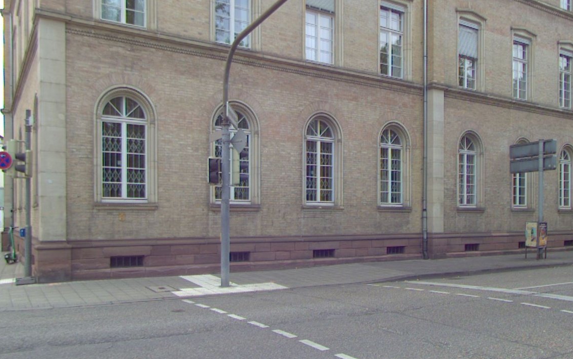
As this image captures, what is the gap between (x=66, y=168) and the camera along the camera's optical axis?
11.8 meters

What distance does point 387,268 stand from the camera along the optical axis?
46.0ft

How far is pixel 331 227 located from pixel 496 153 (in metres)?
8.32

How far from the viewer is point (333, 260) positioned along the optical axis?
609 inches

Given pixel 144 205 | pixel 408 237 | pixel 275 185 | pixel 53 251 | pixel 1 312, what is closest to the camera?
pixel 1 312

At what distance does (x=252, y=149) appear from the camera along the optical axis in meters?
14.4

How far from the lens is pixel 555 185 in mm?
21938

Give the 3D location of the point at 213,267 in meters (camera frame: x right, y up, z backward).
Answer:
(-1.98, -2.30, -13.42)

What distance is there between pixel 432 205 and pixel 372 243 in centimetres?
282

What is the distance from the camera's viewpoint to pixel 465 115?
18901mm

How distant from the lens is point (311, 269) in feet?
45.5

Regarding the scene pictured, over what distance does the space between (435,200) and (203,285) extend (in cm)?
976

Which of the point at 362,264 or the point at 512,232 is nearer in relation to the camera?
the point at 362,264

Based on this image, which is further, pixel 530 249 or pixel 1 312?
pixel 530 249

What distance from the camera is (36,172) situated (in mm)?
11310

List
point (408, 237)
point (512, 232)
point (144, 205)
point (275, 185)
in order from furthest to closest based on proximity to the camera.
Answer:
1. point (512, 232)
2. point (408, 237)
3. point (275, 185)
4. point (144, 205)

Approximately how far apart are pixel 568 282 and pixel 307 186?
7567mm

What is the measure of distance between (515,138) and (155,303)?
17.0 m

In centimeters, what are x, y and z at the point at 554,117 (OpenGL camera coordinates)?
(1165, 258, -2197)

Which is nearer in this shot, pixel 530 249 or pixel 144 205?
pixel 144 205

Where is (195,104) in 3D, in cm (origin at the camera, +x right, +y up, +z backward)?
(-245, 193, -1353)

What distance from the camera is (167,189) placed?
13.0 metres

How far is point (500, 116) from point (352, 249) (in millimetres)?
8839
